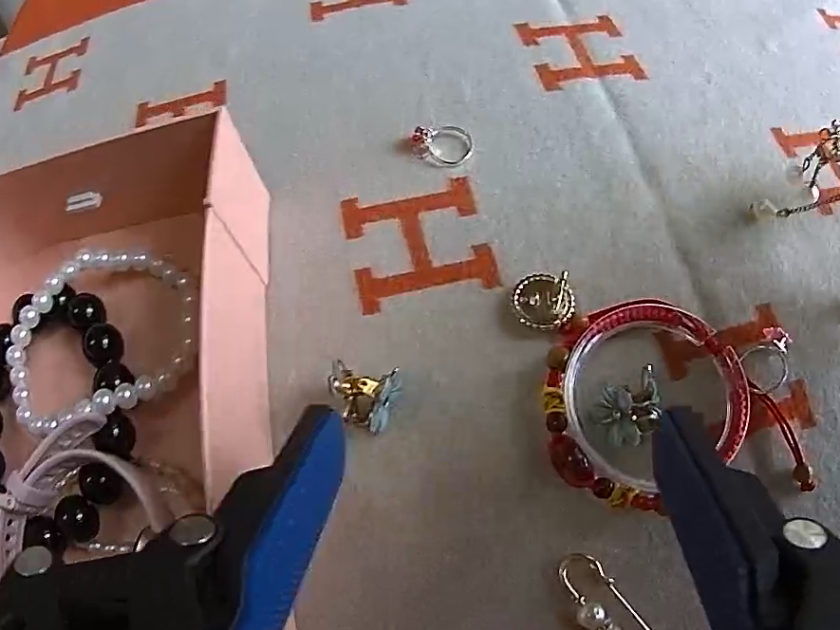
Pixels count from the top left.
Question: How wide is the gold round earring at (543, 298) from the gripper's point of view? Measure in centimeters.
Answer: 2.0 cm.

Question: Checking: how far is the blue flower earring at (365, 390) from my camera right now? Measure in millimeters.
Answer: 155 mm.

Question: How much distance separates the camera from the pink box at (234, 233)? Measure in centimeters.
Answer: 15.6 cm.

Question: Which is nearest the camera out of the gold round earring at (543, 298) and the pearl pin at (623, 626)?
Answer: The pearl pin.

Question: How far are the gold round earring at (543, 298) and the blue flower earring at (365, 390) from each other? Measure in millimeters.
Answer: 61 mm.

